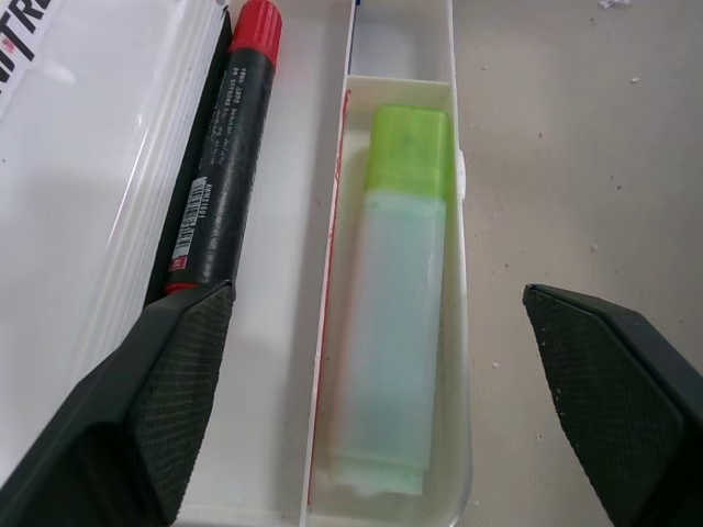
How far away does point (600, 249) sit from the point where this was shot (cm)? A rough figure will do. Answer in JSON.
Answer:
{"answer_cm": 14}
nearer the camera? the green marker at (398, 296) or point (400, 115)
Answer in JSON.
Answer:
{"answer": "green marker at (398, 296)"}
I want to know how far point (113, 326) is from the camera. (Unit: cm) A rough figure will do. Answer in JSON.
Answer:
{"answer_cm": 11}
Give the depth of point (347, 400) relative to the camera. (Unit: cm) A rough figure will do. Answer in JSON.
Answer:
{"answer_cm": 11}
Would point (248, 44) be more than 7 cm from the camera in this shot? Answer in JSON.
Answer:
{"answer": true}
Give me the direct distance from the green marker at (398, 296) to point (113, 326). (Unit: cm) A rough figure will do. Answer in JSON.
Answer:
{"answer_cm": 7}
